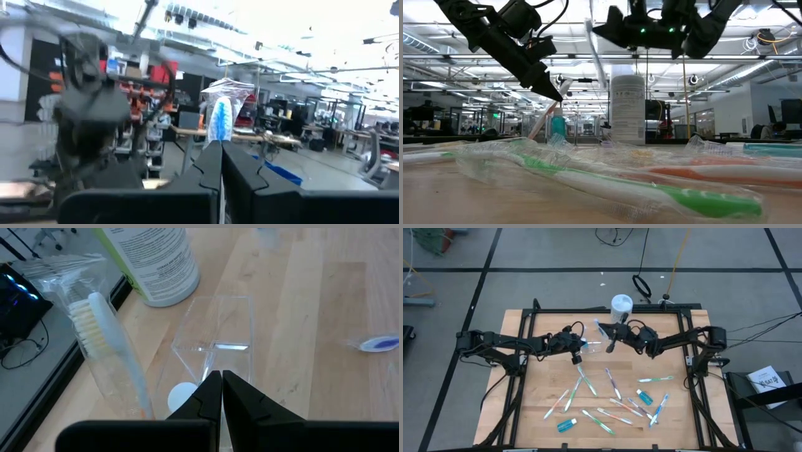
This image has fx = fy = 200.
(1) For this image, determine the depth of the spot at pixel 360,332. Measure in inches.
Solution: 8.4 in
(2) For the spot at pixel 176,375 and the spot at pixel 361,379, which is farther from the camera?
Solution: the spot at pixel 176,375
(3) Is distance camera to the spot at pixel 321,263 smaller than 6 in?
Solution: nope
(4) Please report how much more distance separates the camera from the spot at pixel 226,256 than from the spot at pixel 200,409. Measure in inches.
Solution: 11.0 in
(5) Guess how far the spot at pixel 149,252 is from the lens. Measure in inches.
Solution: 9.3 in
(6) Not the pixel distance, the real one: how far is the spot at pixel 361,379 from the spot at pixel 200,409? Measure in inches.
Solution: 7.8 in
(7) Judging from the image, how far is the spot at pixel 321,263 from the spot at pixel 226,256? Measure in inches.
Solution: 5.8 in
